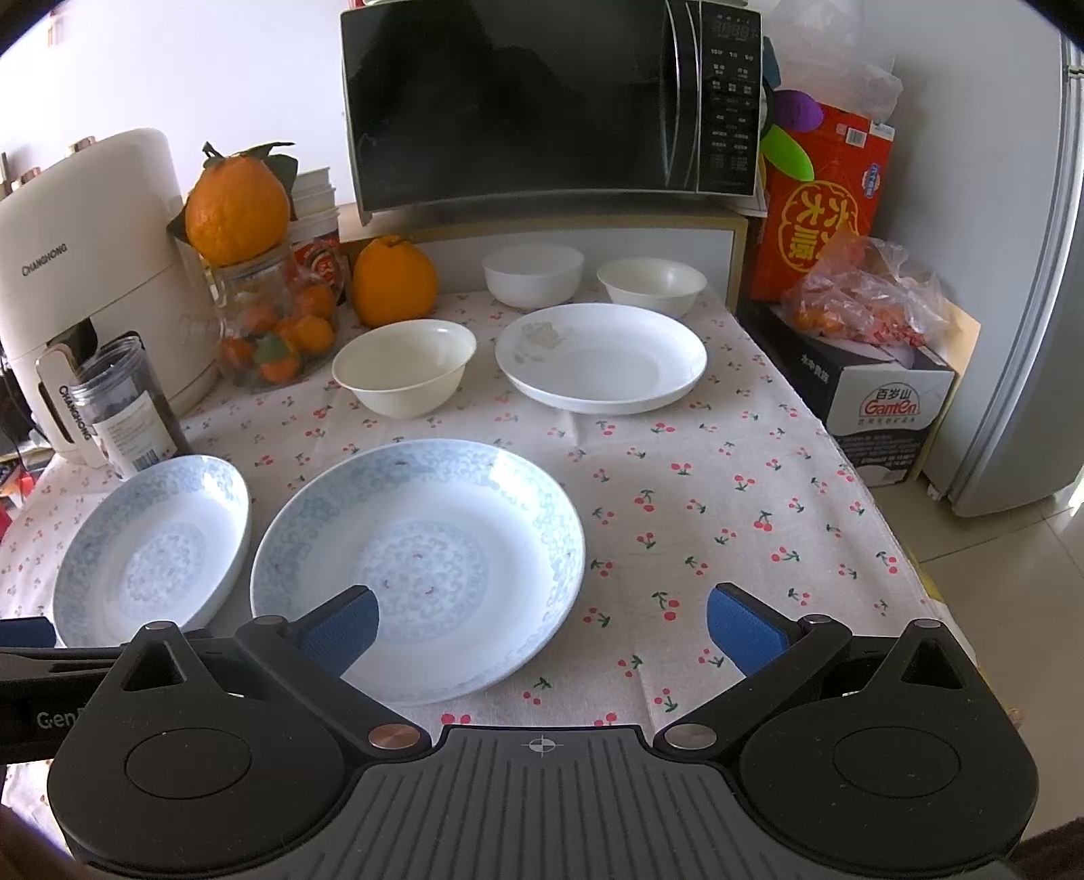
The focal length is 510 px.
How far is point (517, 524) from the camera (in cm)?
29.8
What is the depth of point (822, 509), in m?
0.306
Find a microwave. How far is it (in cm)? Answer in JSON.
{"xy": [542, 101], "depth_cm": 43.4}
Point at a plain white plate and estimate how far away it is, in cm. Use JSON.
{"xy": [600, 356], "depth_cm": 45.9}
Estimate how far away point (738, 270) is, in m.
0.627
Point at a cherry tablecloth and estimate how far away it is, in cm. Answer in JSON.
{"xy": [745, 488], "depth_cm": 32.8}
